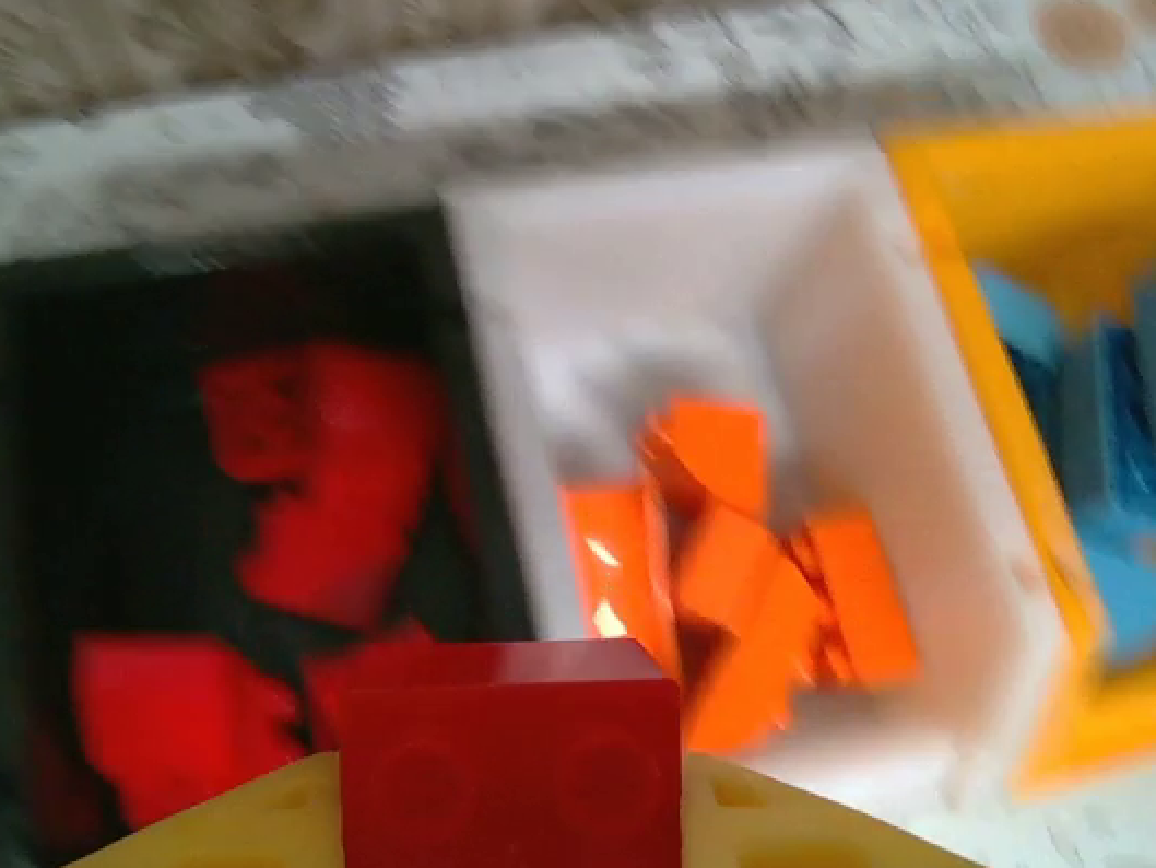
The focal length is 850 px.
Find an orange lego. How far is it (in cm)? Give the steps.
Position in the image: (702, 451)
Opposite edges: (641, 452), (763, 460)
Size in the image = √((763 − 641)² + (460 − 452)²) = 122 px
Real size ≈ 3.6 cm
Depth = focal length × real size / size in the image = 850 × 3.6 / 122 = 25.1 cm
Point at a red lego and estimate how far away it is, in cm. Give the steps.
Position in the image: (514, 775)
Opposite edges: (344, 825), (678, 825)
Size in the image = 678 − 344 = 334 px
Real size ≈ 2.6 cm
Depth = focal length × real size / size in the image = 850 × 2.6 / 334 = 6.6 cm
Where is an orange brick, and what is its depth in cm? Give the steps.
Position in the image: (728, 560)
Opposite edges: (701, 619), (746, 517)
Size in the image = √((746 − 701)² + (619 − 517)²) = 111 px
Real size ≈ 3.3 cm
Depth = focal length × real size / size in the image = 850 × 3.3 / 111 = 25.3 cm
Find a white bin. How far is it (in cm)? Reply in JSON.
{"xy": [752, 278], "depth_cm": 27.4}
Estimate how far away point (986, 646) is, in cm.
21.4
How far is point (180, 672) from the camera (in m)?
0.195
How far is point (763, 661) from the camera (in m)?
0.234
